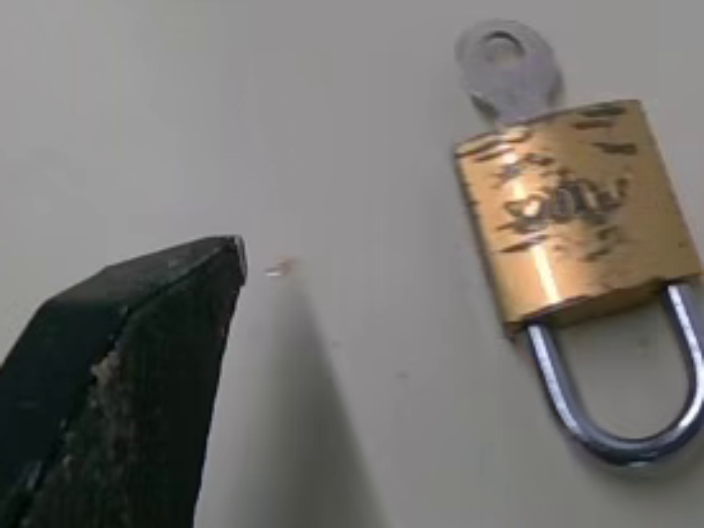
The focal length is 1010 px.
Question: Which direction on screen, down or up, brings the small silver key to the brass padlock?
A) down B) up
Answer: A)

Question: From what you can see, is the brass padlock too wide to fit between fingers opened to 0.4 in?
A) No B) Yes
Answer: B)

